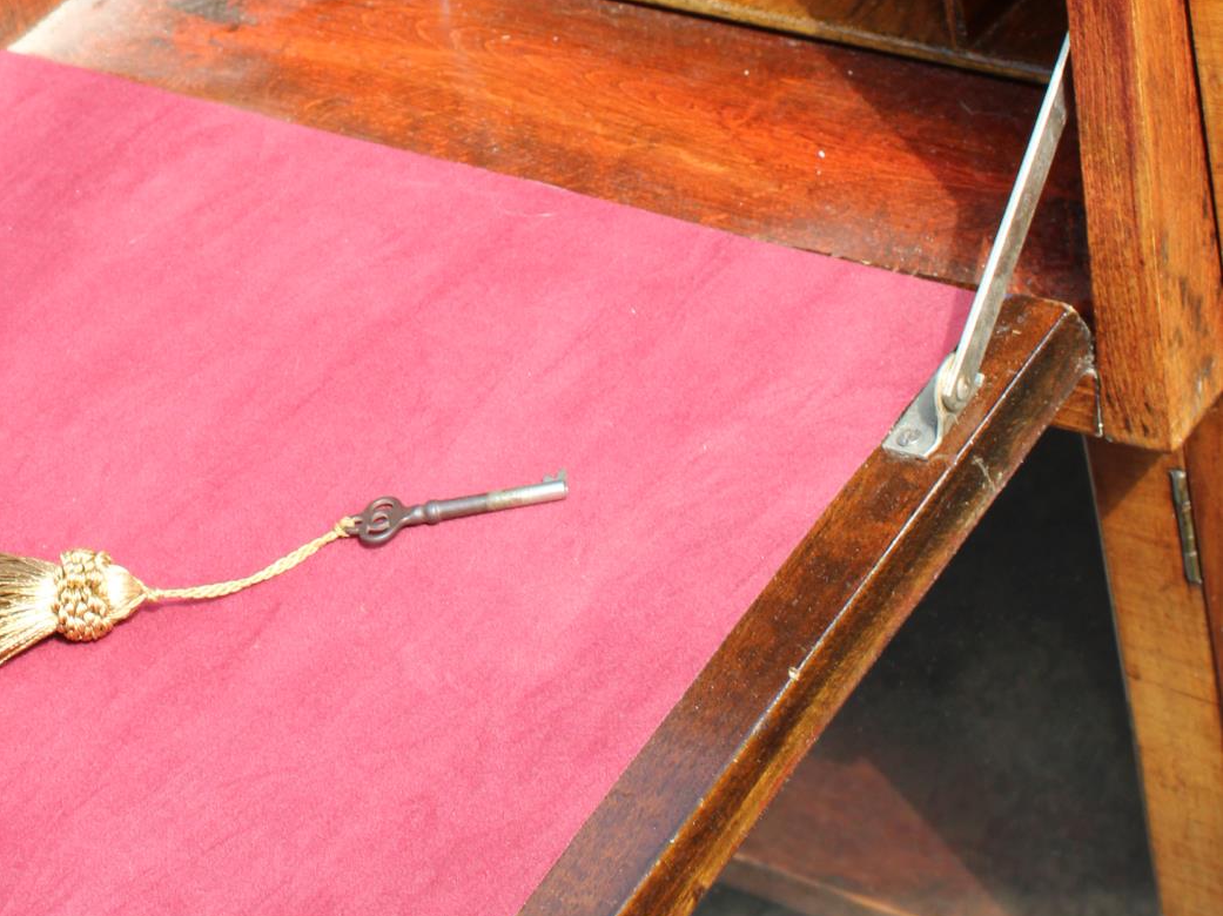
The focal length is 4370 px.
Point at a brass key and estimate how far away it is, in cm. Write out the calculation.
Location: (449, 511)
Edge pixels: (351, 526), (569, 487)
Size in pixels = sqrt((569 - 351)**2 + (526 - 487)**2) = 221 px
Real size ~ 7.3 cm
Distance from the camera = focal length * real size / size in pixels = 4370 * 7.3 / 221 = 144.3 cm
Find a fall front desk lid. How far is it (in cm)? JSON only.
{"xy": [235, 761], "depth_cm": 140.3}
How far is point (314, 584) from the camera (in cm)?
145.2
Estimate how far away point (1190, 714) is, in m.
1.619
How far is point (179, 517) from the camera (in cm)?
149.4
